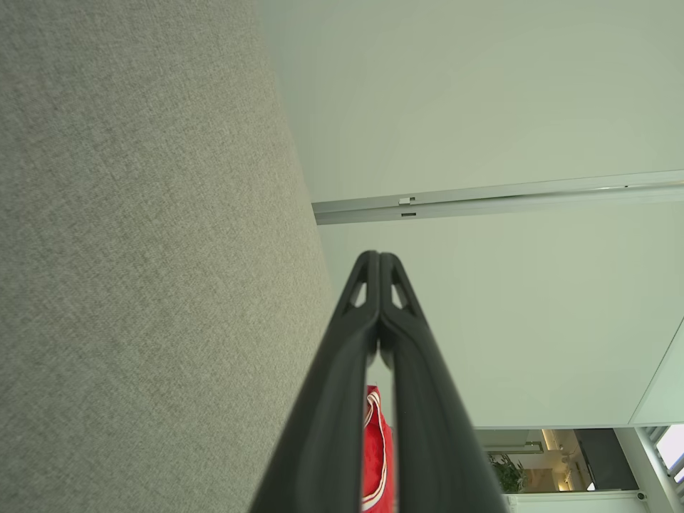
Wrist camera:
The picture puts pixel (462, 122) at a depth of 618 millimeters.
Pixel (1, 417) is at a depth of 122 millimeters.
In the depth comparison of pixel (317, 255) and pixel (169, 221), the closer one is pixel (169, 221).
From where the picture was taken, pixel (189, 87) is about 216 millimeters away.
